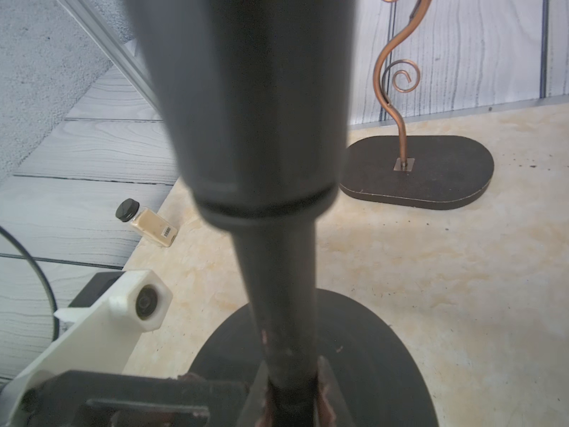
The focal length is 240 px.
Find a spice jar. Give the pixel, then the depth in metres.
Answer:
(151, 221), 0.478 metres

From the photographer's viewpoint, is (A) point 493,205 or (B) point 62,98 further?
(B) point 62,98

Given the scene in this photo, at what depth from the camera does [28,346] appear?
41.7cm

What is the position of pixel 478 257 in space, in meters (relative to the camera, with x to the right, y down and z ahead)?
(0.229, 0.049, 0.269)

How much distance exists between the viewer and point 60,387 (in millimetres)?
97

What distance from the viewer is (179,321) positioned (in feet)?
1.304

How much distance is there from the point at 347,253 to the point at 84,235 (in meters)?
0.511

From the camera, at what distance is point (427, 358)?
0.781 ft

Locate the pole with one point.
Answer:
(261, 111)

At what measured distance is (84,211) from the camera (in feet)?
1.628

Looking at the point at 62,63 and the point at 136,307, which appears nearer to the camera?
the point at 136,307

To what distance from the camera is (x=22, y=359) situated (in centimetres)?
40.9

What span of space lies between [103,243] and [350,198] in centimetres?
51.2

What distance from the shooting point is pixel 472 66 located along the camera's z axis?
0.375 meters

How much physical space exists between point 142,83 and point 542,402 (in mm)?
800

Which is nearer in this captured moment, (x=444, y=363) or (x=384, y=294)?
(x=444, y=363)

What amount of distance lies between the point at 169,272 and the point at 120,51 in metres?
0.446

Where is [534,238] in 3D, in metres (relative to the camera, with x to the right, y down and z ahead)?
(0.284, 0.026, 0.256)

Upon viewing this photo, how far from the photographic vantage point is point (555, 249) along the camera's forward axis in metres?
0.243
